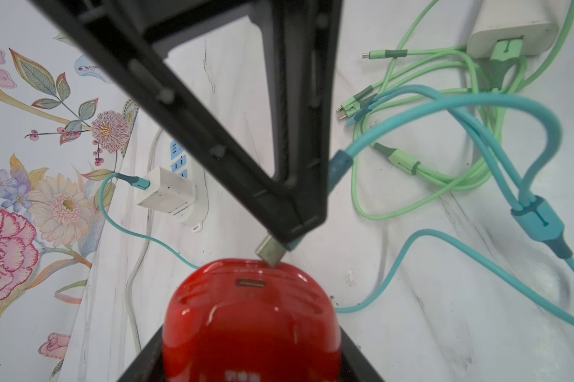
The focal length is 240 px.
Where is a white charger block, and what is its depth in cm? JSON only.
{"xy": [168, 194], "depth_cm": 29.1}
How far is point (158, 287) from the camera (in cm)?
36.6
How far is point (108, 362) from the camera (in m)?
0.394
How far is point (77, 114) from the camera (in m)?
0.515
